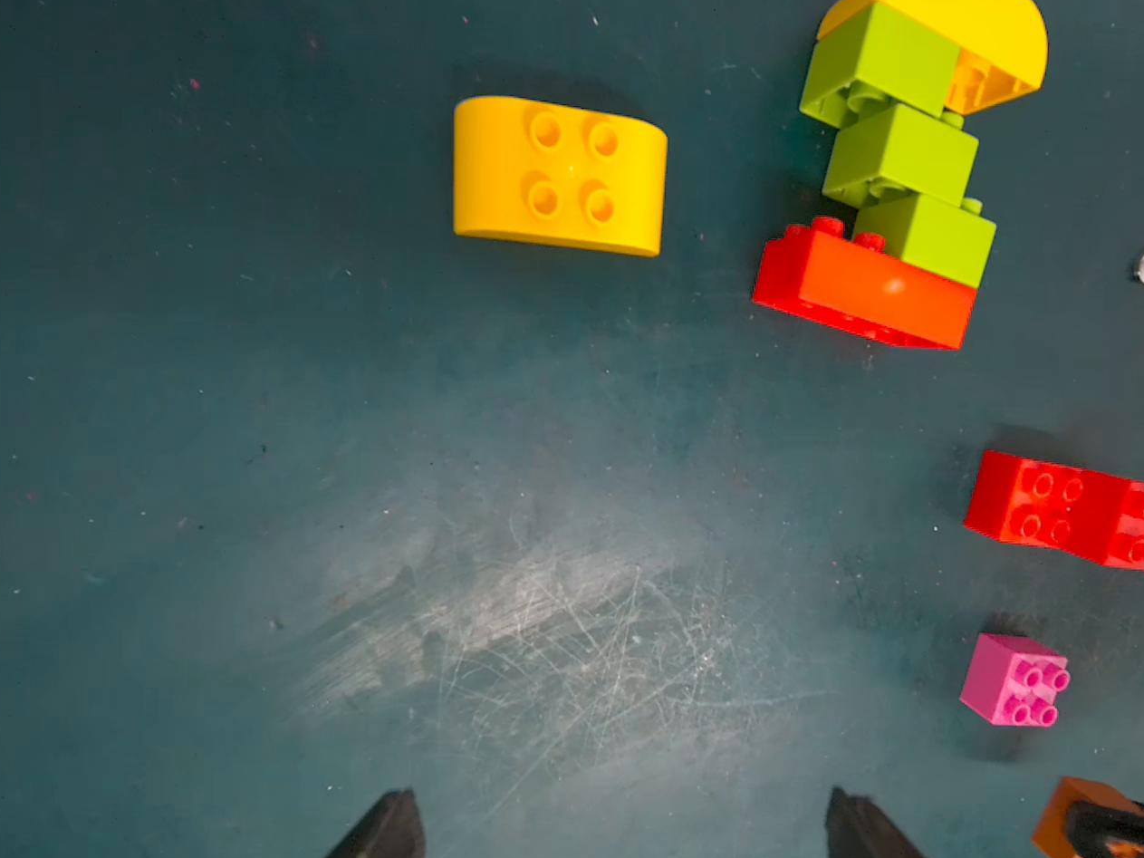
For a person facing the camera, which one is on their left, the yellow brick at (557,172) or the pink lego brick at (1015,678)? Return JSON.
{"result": "the pink lego brick"}
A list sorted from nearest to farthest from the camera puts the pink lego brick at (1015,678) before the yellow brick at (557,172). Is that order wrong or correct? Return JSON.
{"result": "wrong"}
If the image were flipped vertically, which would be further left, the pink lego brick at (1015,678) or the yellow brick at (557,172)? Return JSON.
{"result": "the yellow brick"}
